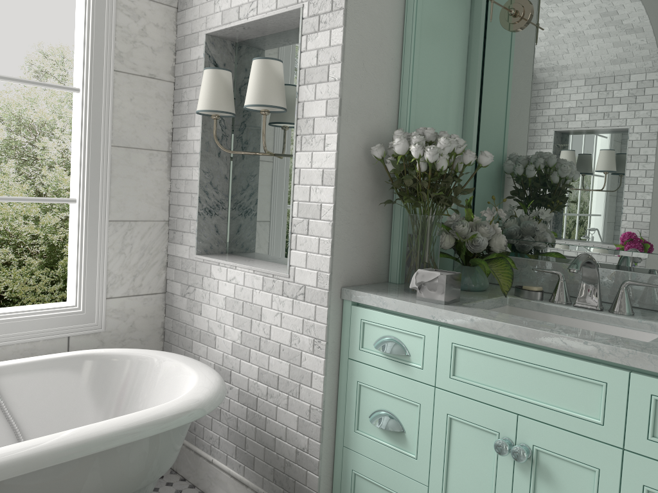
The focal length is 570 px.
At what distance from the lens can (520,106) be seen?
2486mm

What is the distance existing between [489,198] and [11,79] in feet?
7.12

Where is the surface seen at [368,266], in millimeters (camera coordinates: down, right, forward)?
(183, 163, 2352)

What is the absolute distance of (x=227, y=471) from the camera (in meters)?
2.64

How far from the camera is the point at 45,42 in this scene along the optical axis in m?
7.26

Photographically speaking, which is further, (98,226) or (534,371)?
(98,226)

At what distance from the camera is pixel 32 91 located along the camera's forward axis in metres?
7.20

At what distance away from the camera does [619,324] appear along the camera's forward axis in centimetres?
198

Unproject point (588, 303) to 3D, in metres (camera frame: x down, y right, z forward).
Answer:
(0.30, 0.95, 2.08)

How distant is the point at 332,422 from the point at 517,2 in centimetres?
195

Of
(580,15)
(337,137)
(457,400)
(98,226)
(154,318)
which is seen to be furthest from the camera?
(154,318)

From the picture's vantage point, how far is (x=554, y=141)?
2381mm

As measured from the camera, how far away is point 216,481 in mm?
2730

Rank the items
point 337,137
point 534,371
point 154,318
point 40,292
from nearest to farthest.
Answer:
point 534,371
point 337,137
point 154,318
point 40,292

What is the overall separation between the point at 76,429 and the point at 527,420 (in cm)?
136

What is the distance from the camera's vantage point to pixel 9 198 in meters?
2.50

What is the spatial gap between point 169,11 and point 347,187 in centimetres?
149

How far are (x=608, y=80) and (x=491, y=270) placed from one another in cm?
88

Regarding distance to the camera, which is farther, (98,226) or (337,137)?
(98,226)

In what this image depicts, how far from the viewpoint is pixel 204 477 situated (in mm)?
2800

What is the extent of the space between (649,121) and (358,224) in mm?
1162

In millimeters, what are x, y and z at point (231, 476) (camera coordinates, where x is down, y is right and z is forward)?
(1185, -457, 2653)

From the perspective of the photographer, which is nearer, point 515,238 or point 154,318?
point 515,238
